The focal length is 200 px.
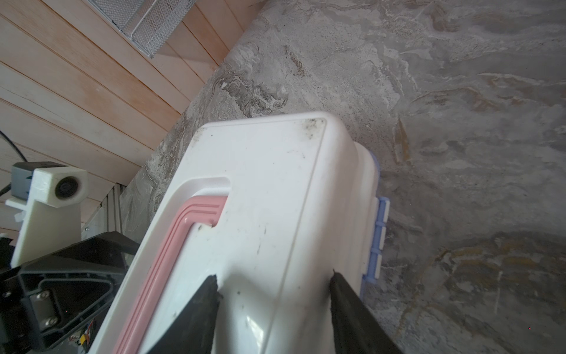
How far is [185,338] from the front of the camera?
6.1cm

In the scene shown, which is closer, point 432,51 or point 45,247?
point 45,247

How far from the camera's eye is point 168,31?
1.387ft

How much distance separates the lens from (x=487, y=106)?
0.577ft

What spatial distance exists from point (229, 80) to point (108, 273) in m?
0.430

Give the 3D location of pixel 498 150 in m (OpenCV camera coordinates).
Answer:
(0.186, -0.018, 0.160)

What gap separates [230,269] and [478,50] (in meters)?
0.299

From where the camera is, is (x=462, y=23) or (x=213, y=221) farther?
(x=462, y=23)

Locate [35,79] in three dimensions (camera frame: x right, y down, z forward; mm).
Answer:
(-510, -193, 429)

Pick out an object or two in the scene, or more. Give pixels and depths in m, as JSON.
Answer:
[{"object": "lid", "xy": [276, 189], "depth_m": 0.100}]

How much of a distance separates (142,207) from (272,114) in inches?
14.00

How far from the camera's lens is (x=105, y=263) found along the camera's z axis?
20.7cm

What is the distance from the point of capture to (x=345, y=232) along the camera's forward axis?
98mm

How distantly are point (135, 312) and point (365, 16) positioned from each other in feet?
1.428

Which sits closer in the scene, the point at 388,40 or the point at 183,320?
the point at 183,320

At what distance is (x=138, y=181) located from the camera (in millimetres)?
522

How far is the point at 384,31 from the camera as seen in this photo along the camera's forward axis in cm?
27.6

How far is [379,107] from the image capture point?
233 mm
